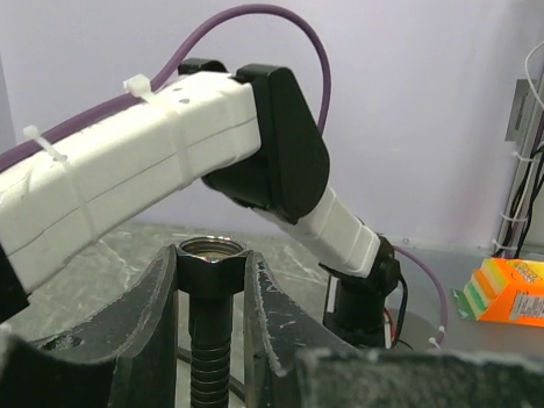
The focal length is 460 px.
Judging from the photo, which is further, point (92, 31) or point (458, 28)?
point (92, 31)

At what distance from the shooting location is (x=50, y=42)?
0.870m

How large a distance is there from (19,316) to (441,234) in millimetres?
739

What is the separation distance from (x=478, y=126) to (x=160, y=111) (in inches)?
27.25

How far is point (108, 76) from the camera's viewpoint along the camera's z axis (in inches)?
34.48

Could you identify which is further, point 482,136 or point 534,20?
point 482,136

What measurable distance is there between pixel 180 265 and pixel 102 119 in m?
0.161

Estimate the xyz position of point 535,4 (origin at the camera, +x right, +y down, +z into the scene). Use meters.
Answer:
(0.403, -0.307, 0.728)

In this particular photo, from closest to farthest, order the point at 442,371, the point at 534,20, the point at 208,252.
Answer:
the point at 442,371 < the point at 208,252 < the point at 534,20

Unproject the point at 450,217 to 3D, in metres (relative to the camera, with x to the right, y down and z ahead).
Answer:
(0.330, 0.026, 0.873)

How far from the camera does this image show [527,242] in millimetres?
917

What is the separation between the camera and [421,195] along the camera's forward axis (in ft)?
2.839

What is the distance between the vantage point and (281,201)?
333 millimetres

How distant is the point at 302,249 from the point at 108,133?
0.643m

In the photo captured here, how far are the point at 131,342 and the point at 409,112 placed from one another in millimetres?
805

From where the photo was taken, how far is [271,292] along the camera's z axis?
0.344ft

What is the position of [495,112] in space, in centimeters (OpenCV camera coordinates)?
(37.5, -15.5, 79.4)

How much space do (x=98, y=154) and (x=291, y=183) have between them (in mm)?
147

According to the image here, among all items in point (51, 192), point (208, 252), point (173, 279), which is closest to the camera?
point (173, 279)

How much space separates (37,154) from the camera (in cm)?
22.5

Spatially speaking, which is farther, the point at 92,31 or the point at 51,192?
the point at 92,31

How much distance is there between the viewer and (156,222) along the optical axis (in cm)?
97.0

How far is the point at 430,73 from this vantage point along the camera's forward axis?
78.5 centimetres
